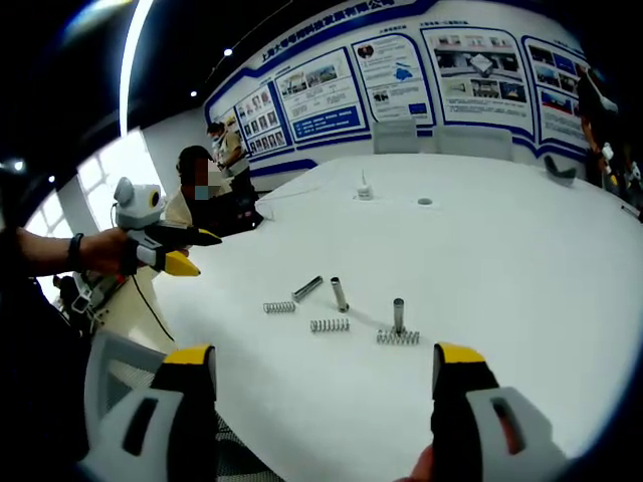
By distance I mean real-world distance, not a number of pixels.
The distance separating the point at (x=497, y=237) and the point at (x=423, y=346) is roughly 27.7 cm.
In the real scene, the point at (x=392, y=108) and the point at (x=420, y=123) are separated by 32.3 cm, point to point.
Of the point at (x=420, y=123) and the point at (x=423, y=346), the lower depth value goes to the point at (x=423, y=346).
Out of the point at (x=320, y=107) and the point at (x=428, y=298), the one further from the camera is the point at (x=320, y=107).
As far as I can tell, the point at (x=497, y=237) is 30.9 cm from the camera.
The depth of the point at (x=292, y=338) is 27.2 cm.
